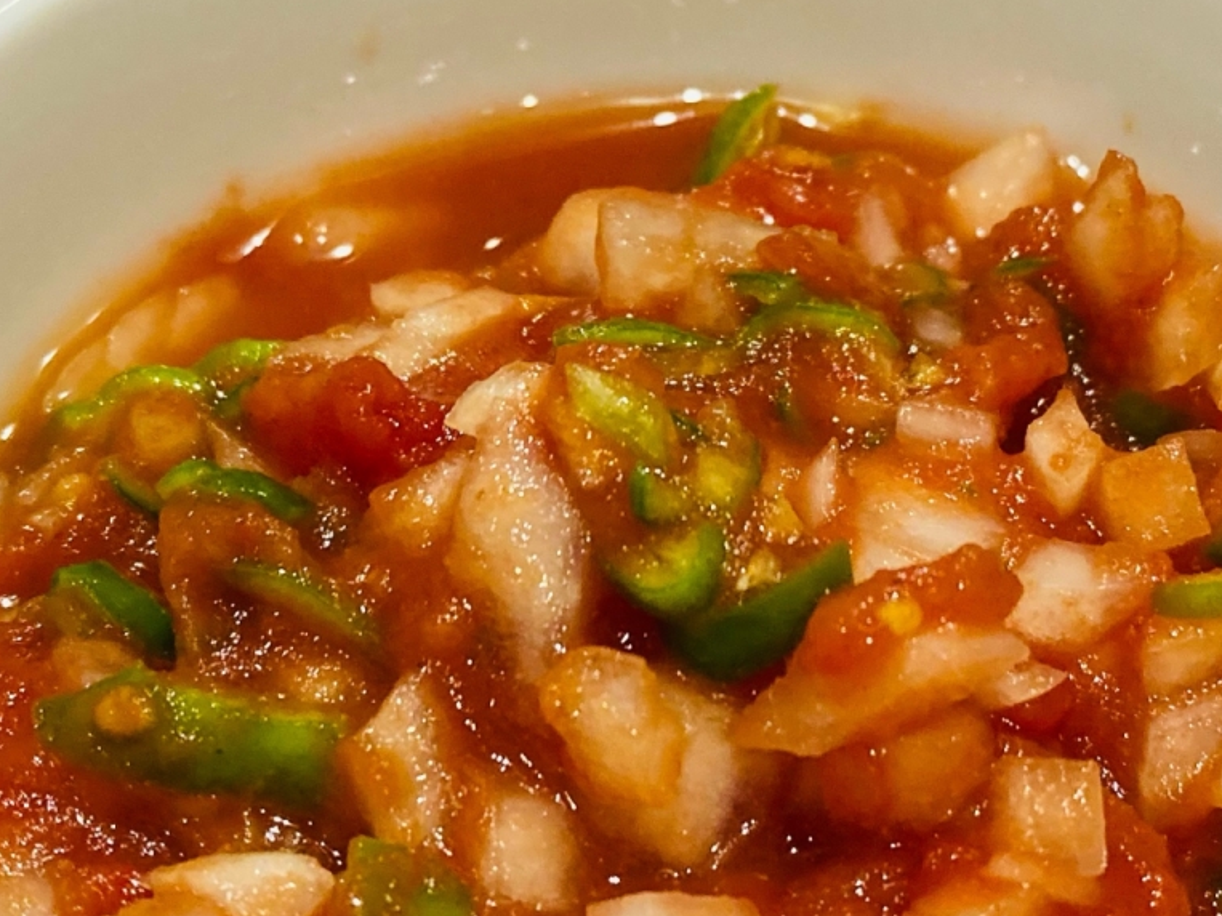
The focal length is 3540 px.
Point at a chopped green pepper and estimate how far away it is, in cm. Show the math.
Pixel: (191, 737)
Endpoints: (34, 711), (329, 759)
Apparent span = √((329 - 34)² + (759 - 711)²) = 299 px
Real span ≈ 1.7 cm
Distance from the camera = focal length · real span / apparent span = 3540 · 1.7 / 299 = 20.1 cm
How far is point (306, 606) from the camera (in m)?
0.21
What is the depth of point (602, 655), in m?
0.20
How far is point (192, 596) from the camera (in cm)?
21.6
